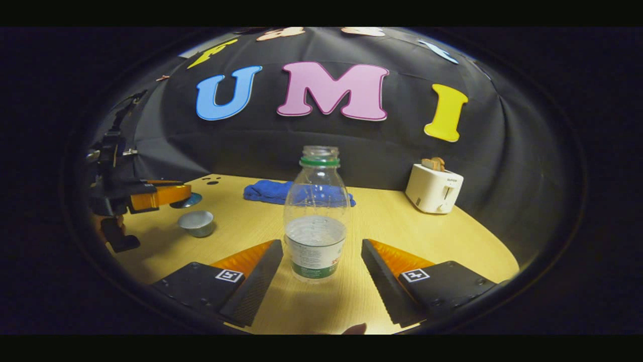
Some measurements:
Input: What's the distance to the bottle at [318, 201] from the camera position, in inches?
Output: I'd say 6.0 inches.
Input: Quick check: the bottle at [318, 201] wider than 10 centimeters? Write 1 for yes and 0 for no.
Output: 0
